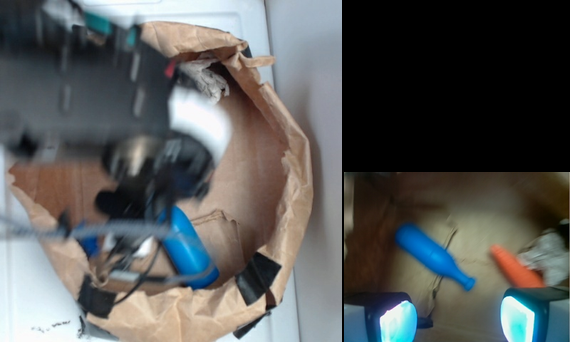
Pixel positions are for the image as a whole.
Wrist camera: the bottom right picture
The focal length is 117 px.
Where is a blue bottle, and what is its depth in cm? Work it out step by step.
Position in the image: (432, 257)
Edges: (398, 228), (473, 286)
Apparent size = sqrt((473 - 398)**2 + (286 - 228)**2) = 95 px
Real size ~ 12.1 cm
Distance = focal length * real size / apparent size = 117 * 12.1 / 95 = 14.9 cm
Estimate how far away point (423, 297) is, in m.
0.159
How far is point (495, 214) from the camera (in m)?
0.167
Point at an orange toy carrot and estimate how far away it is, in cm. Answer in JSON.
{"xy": [515, 269], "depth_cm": 14.0}
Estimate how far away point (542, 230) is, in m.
0.159
